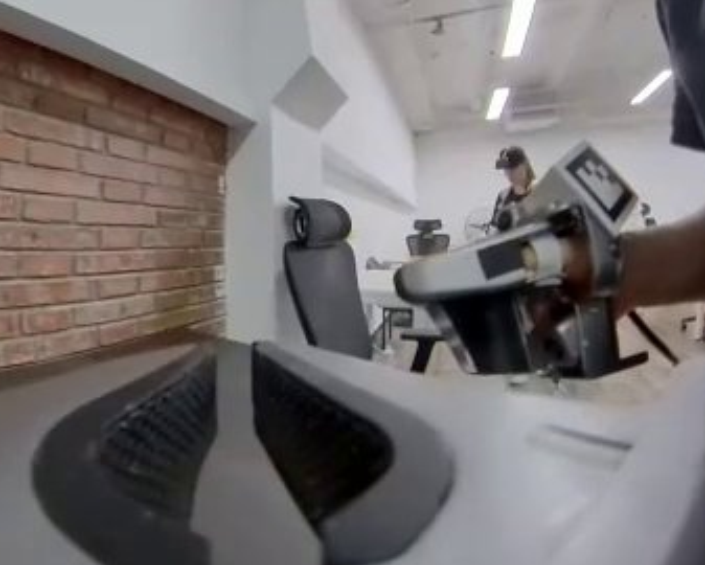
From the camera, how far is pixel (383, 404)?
3.3 in.
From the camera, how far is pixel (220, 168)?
37.1 in.
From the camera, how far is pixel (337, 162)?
72.7 in.
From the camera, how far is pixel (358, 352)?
44.3 in.
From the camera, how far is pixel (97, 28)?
13.0 in.
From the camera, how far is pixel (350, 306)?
45.1 in.
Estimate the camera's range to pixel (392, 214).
169.0 in.
